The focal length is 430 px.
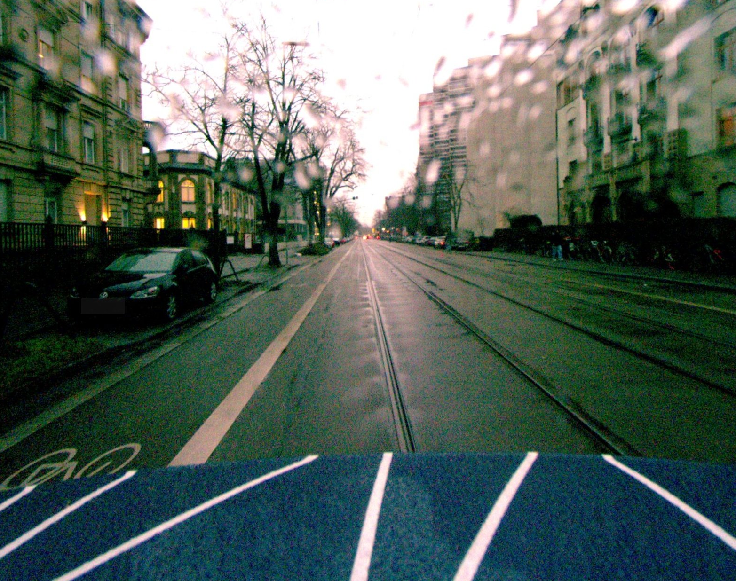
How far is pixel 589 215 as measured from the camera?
27.8m

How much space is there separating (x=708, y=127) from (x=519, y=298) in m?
17.8

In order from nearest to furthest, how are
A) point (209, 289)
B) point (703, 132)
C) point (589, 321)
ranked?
point (589, 321) → point (209, 289) → point (703, 132)

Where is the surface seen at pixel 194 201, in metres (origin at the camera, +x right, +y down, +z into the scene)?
(-16.10, -8.41, 40.06)

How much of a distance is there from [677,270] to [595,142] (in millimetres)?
17616

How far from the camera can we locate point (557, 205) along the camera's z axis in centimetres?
4149

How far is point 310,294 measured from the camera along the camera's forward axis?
1276cm

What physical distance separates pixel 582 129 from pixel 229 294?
1198 inches

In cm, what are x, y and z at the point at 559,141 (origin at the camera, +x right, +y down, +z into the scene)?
(1669, -1296, 3526)

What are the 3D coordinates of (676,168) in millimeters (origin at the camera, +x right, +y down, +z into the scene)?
(16264, -6416, 21226)

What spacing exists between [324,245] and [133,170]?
24.6 m

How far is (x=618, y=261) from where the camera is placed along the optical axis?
18384mm

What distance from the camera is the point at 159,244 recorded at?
62.3ft

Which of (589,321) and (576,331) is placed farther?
(589,321)

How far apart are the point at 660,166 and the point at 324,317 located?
70.8ft

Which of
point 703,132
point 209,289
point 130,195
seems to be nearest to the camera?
point 209,289

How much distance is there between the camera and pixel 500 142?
54.7 metres

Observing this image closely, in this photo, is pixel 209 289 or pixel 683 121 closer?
pixel 209 289

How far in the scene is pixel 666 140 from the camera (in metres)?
22.0

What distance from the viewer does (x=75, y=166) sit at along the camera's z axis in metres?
21.9

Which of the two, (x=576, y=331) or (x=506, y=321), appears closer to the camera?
(x=576, y=331)

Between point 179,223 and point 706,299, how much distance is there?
3922cm

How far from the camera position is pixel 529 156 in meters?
48.4
